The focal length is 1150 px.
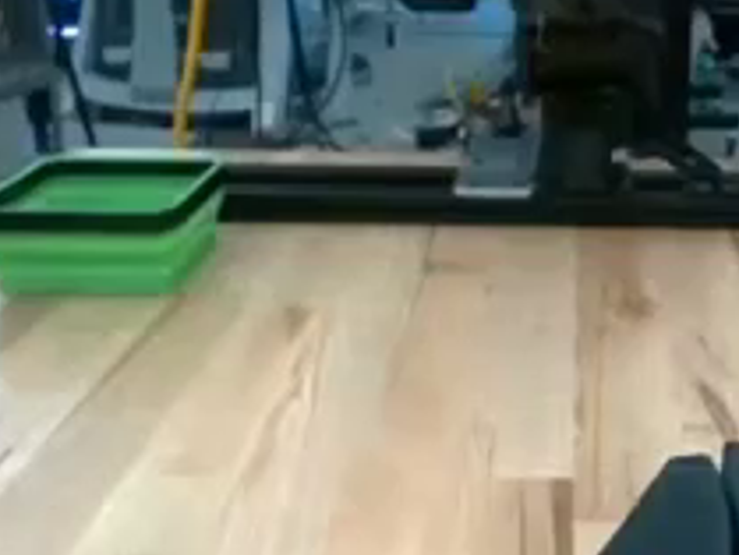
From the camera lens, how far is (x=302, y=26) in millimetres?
2845

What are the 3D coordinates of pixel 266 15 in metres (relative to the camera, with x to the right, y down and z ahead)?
(-0.206, -0.568, 2.611)

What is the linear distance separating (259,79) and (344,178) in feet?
5.920

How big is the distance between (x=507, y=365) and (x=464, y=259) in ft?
0.493

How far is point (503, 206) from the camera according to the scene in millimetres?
765

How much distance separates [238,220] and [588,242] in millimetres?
234

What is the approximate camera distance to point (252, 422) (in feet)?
1.728

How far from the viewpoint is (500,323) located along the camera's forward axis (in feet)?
2.009

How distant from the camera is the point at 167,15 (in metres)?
2.740

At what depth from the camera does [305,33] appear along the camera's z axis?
115.86 inches

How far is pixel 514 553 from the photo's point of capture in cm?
41.3

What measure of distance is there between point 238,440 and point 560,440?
0.452ft

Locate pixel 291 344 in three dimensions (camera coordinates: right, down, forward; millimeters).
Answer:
(-36, 34, 604)

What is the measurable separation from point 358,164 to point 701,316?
13.66 inches

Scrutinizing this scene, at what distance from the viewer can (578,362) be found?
22.15 inches

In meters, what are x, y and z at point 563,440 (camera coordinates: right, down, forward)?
(0.085, 0.070, 0.490)

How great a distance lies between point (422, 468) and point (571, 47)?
0.333 m

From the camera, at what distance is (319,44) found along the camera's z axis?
2.884 meters
